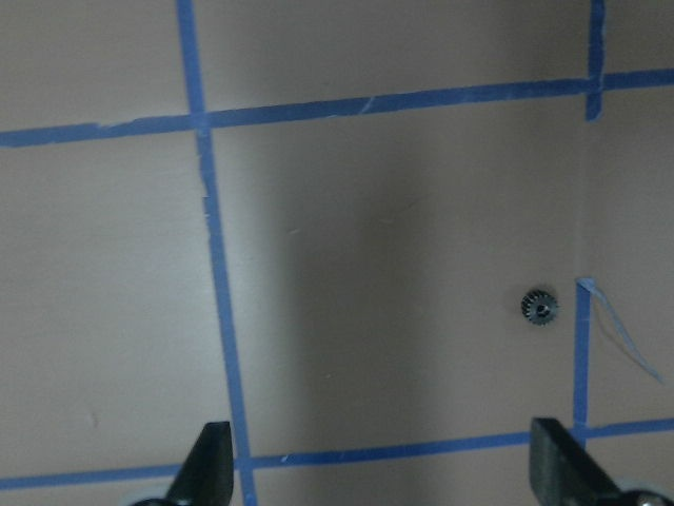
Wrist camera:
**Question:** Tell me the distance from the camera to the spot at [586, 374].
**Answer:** 342 millimeters

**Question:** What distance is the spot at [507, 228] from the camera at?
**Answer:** 319 millimeters

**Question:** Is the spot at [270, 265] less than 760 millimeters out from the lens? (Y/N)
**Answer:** Y

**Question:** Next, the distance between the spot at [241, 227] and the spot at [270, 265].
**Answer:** 31 millimeters

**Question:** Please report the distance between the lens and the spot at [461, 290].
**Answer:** 329 millimeters

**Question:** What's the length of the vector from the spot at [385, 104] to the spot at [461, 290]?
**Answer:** 131 millimeters

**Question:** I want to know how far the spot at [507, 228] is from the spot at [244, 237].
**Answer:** 172 millimeters

